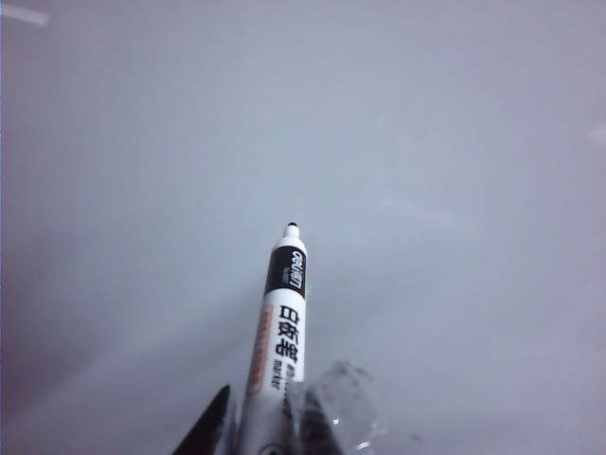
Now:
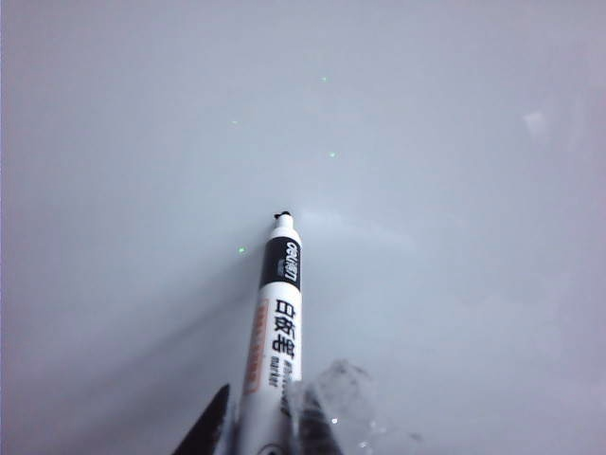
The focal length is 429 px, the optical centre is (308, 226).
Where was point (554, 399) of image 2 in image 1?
out of view
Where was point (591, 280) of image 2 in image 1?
out of view
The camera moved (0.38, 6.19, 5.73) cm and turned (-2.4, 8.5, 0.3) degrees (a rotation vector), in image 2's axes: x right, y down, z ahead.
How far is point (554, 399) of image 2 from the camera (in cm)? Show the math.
In image 1: out of view, so can't triangulate
Depth ≈ 17.0 cm
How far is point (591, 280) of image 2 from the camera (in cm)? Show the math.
In image 1: out of view, so can't triangulate
Depth ≈ 16.0 cm
